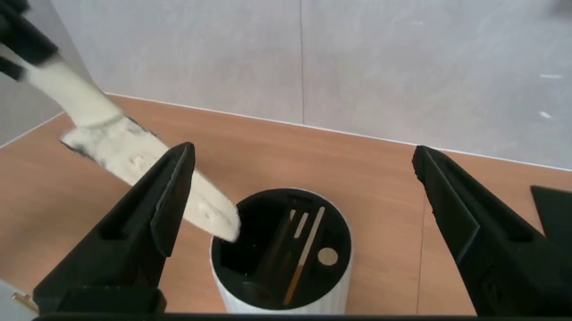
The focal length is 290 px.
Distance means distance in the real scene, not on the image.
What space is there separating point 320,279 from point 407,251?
299 mm

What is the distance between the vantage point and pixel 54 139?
33.84 inches

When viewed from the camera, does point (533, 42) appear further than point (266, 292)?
Yes

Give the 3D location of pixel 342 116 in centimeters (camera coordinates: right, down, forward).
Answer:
(14.3, -11.0, 72.4)

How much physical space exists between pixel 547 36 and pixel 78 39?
3.862 feet

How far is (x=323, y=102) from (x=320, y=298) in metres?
0.531

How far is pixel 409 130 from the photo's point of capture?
0.676 m

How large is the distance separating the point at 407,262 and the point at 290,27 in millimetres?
528

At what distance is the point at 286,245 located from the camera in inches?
11.99

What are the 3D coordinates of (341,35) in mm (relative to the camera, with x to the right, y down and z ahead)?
(118, -261, 603)

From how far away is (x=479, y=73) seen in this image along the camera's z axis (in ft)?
1.798

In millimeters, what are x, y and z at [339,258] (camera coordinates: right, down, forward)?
(54, 98, 291)

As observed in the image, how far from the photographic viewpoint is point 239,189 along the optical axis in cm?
67.4

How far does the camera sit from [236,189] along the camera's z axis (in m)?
0.675

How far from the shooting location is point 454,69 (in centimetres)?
56.1

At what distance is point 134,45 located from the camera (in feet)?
2.810

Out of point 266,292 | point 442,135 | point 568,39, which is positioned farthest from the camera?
point 442,135

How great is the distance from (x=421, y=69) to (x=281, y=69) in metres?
0.312

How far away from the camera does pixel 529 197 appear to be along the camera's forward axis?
22.62 inches

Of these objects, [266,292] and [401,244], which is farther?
[401,244]

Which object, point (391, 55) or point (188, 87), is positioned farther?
point (188, 87)

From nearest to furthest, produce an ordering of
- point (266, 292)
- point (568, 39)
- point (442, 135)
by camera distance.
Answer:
point (266, 292) < point (568, 39) < point (442, 135)

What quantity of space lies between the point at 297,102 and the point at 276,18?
207 mm
